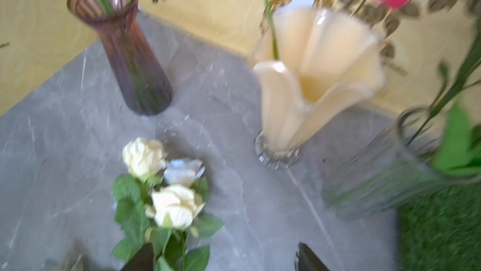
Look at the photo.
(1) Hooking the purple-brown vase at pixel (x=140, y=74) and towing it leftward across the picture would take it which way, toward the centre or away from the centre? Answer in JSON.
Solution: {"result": "away from the centre"}
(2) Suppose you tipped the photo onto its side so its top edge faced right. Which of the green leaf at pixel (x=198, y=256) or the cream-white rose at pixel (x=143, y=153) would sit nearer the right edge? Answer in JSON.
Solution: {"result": "the cream-white rose"}
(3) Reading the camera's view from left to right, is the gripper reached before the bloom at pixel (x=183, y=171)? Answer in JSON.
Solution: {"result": "no"}
